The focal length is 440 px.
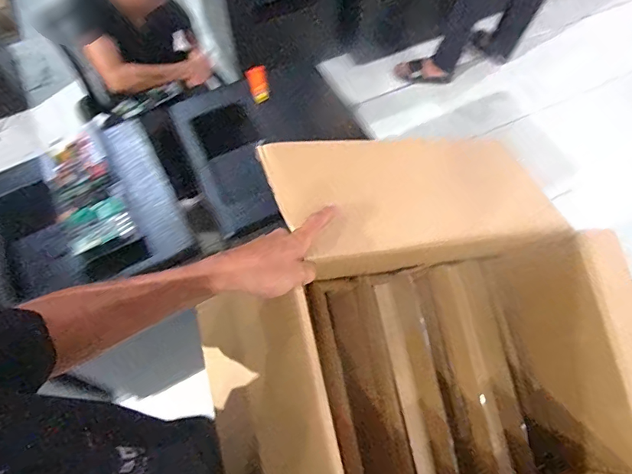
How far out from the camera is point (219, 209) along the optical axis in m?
0.938

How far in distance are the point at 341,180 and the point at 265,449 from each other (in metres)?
0.354

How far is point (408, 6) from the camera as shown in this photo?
6.447ft

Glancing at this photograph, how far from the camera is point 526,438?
72.6cm

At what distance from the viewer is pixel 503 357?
0.761 meters

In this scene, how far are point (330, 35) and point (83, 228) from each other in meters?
1.596

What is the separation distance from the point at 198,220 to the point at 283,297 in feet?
1.735

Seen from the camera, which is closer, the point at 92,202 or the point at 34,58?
the point at 92,202

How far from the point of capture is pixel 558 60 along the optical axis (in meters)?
2.005

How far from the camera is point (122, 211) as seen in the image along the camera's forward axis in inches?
34.40

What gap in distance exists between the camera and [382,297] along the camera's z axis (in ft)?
2.331

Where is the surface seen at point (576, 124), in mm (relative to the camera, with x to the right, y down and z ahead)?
(1069, -458, 1849)

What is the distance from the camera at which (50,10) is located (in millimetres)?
2001

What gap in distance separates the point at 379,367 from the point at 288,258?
1.012 ft

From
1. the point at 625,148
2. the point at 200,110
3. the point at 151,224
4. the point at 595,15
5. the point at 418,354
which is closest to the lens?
the point at 418,354

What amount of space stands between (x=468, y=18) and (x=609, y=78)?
642 mm

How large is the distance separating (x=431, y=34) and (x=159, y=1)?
134.0cm

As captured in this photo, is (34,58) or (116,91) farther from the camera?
(34,58)

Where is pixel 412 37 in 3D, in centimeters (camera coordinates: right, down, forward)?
(43.9, -91.7, 205.8)

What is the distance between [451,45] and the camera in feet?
6.546

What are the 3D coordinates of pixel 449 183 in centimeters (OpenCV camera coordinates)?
(18.3, -7.3, 61.0)

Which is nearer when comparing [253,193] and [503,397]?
[503,397]

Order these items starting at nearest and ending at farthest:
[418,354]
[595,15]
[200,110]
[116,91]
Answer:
[418,354] → [200,110] → [116,91] → [595,15]
